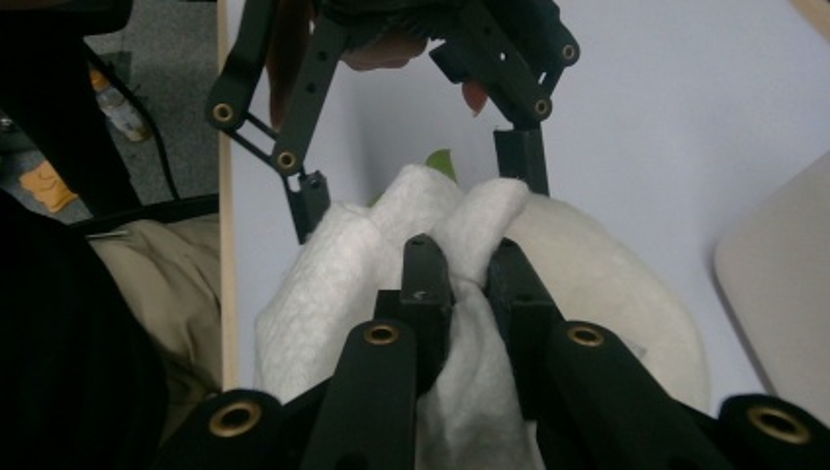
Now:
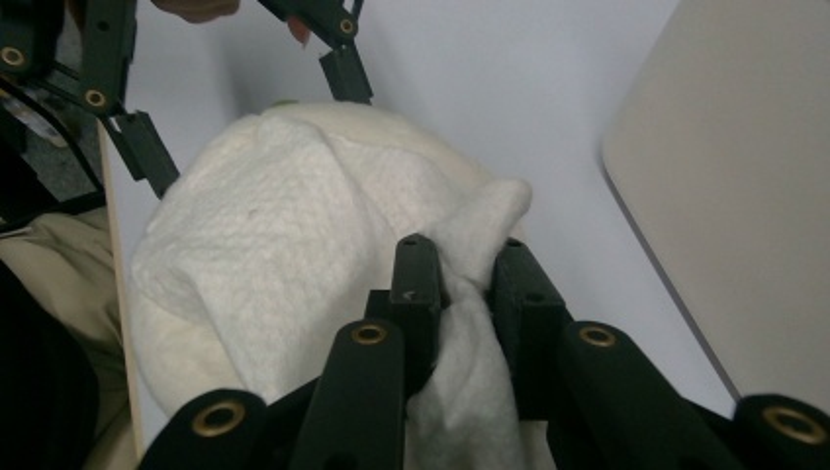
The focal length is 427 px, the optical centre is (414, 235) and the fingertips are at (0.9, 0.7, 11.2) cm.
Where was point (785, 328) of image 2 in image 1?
out of view
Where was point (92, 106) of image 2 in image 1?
[282, 168]
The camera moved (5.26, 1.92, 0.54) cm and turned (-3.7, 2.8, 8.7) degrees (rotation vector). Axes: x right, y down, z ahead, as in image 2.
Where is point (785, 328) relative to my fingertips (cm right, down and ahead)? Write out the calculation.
Same point in image 1: out of view, so can't triangulate
Estimated depth ≈ 16.8 cm
Right of the camera ≈ 14.8 cm
Down from the camera ≈ 3.7 cm
Offset = (right, down, depth) - fingertips = (14.8, 3.7, 16.8) - (0.9, 0.7, 11.2) = (13.9, 3.0, 5.6) cm
Would closing now pinch that exact spot? no
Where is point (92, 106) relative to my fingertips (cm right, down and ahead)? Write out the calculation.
Same point in image 1: (282, 168)
Lens distortion: small
Corrected for the turn = (282, 168) rotated by (3.7, -2.8, -8.7) degrees = (246, 161)
Parallax in x = 246 - 92 = 154 px
Pixels from centre = 246 - 414 = -168 px
Depth = (focal length * move right - pixels from centre * move ahead) / parallax = (427 * 5.26 - (-168) * 0.54) / 154 = (2246.02 - (-90.72)) / 154 = 2336.74 / 154 = 15.2 cm
Right of the camera = (x - centre x) * depth / focal length = (92 - 414) * 15.2 / 427 = -11.5 cm
Down from the camera = (y - centre y) * depth / focal length = (106 - 235) * 15.2 / 427 = -4.6 cm
Offset = (right, down, depth) - fingertips = (-11.5, -4.6, 15.2) - (0.9, 0.7, 11.2) = (-12.4, -5.3, 4.0) cm
Would closing now pinch that exact spot? no
